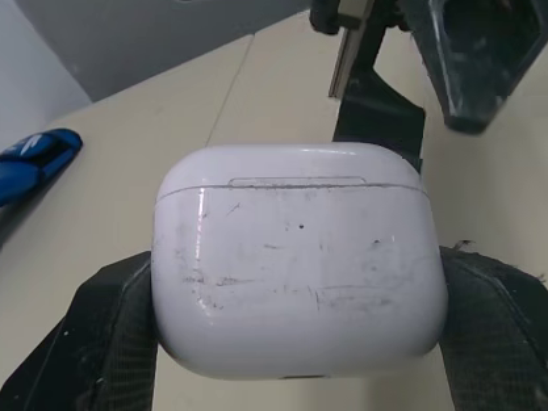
what is distance of the spot at pixel (356, 217) to the camera Answer: 8.8 centimeters.
How far into the scene is the white case near (302, 251), counting from the camera? Answer: 8.5 centimeters.
Under 17 centimeters from the camera, the spot at pixel (258, 359)? Answer: Yep.
So how much further back is the spot at pixel (275, 351) than the spot at pixel (84, 389), then? Answer: 2.1 centimeters.
